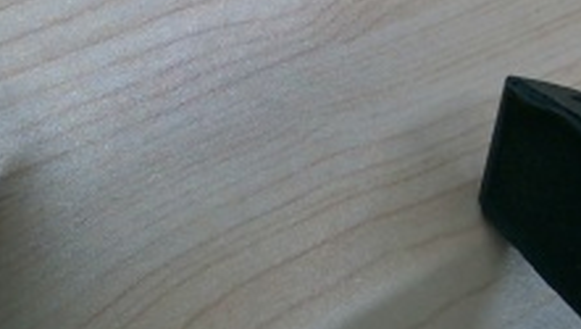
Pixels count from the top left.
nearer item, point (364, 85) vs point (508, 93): point (508, 93)
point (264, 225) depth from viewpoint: 4.1 inches
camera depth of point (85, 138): 4.0 inches
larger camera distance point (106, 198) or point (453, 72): point (453, 72)
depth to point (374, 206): 4.3 inches
